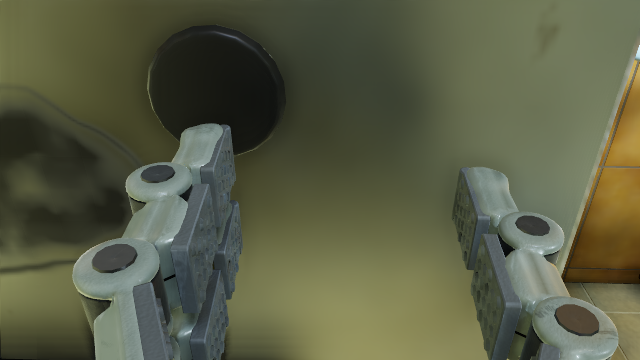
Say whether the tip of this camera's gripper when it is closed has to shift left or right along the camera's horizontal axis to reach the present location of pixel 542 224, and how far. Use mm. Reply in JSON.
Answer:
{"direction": "right", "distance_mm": 46}

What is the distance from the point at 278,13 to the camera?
15.7 centimetres

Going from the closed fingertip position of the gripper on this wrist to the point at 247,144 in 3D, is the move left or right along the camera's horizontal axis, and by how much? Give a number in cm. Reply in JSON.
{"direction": "left", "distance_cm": 3.3}

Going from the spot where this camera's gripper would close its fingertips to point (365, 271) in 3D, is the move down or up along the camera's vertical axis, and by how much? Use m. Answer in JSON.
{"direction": "down", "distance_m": 0.032}

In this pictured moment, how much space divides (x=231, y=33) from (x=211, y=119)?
3.1cm

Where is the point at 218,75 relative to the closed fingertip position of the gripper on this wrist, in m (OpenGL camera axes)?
(-0.041, 0.042, -0.017)

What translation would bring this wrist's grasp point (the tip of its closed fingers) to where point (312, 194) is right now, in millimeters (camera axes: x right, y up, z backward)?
(-11, 1, -47)

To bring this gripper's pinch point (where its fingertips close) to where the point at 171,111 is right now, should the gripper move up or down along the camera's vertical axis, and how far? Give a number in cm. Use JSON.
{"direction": "up", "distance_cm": 3.1}

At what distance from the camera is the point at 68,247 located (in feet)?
0.69

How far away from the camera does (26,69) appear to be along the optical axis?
170 mm

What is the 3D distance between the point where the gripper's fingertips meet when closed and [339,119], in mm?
42

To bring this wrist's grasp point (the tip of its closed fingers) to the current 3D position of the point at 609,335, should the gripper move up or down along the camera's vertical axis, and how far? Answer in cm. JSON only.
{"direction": "down", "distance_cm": 2.2}

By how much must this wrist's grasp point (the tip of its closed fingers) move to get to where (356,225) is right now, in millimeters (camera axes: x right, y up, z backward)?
(7, -11, -54)

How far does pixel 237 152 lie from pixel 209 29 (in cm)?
4.4

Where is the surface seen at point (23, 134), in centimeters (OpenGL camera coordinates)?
(-10.9, 1.7, -18.2)

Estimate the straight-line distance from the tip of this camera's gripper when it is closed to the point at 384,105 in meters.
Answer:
0.04

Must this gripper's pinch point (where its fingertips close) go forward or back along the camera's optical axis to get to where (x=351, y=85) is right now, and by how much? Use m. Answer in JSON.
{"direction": "forward", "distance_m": 0.023}

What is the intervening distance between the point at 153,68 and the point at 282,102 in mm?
44

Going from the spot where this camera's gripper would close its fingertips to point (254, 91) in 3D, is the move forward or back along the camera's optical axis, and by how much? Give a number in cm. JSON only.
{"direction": "forward", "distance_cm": 2.0}

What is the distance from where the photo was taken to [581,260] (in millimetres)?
1320
